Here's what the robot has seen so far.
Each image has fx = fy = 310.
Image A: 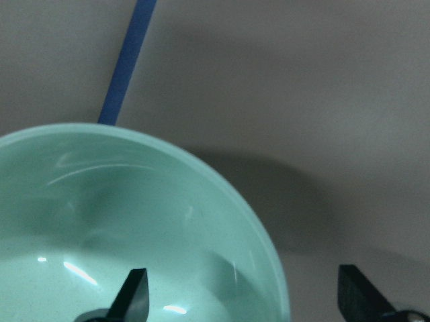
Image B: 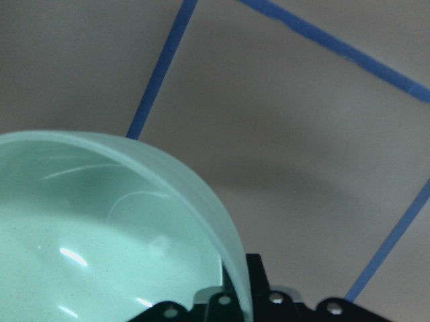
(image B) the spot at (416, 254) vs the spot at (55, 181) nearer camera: spot at (55, 181)
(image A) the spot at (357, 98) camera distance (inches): 7
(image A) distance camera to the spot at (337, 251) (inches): 7
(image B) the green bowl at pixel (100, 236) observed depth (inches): 8
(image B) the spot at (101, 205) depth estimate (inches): 8
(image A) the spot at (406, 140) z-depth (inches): 7
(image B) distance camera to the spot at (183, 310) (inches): 4
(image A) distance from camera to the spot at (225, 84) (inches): 7
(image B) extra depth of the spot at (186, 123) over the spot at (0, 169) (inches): 3
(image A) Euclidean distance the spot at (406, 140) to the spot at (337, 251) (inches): 3
